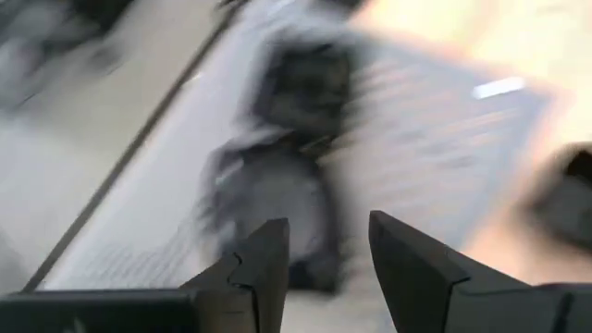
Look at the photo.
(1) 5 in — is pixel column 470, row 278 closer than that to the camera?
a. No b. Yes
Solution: b. Yes
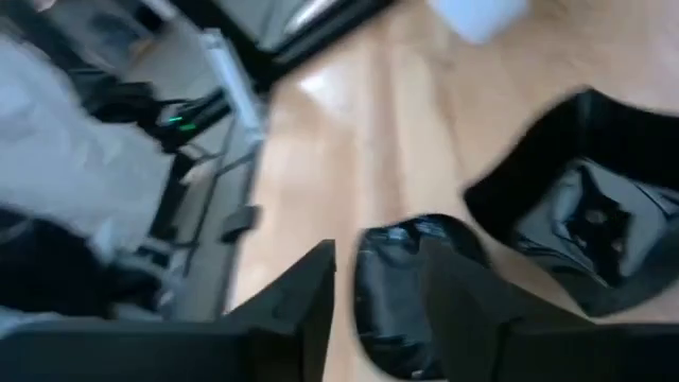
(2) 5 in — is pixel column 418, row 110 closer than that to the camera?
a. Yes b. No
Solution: b. No
